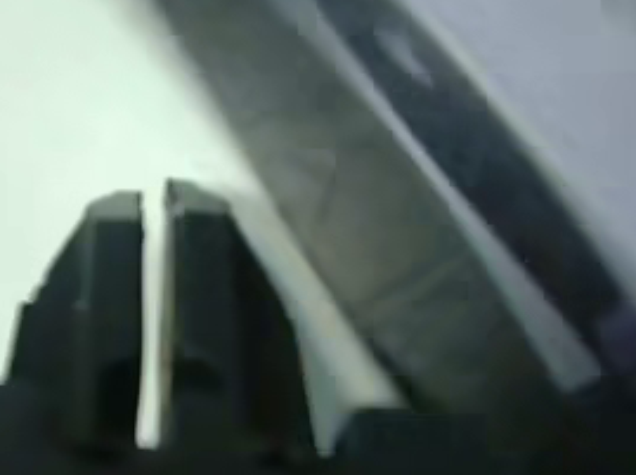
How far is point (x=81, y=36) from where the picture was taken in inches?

~5.8 in.

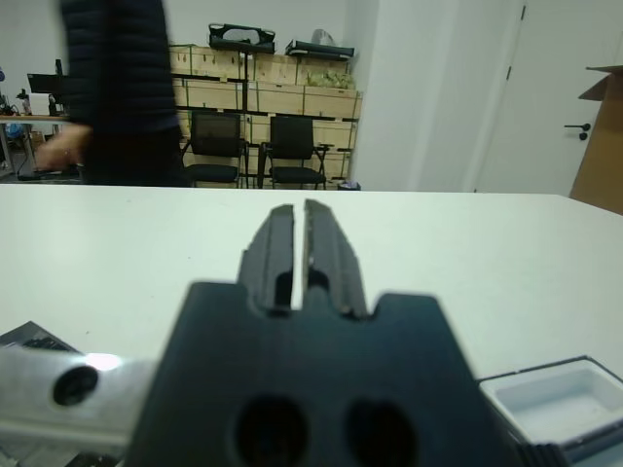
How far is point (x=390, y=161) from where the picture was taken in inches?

~97.5 in.

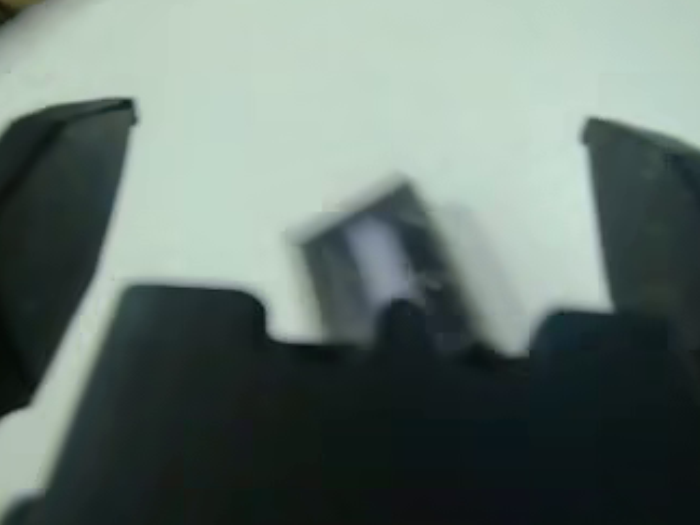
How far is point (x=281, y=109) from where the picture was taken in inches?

~14.0 in.

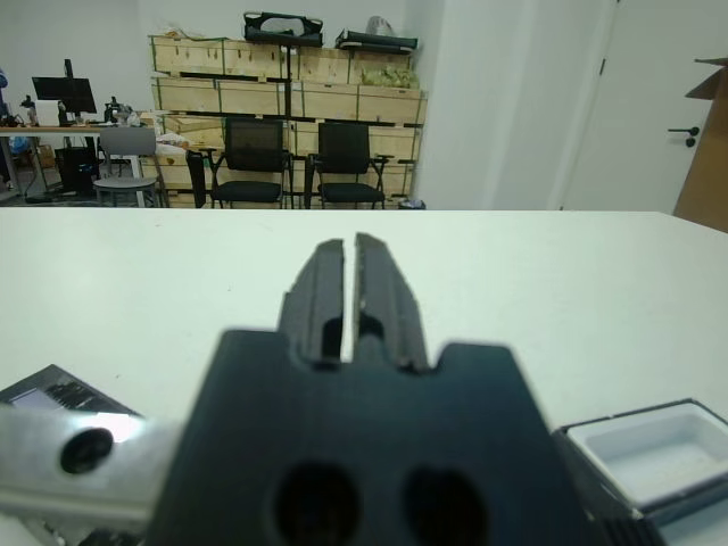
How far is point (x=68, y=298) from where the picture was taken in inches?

~12.6 in.

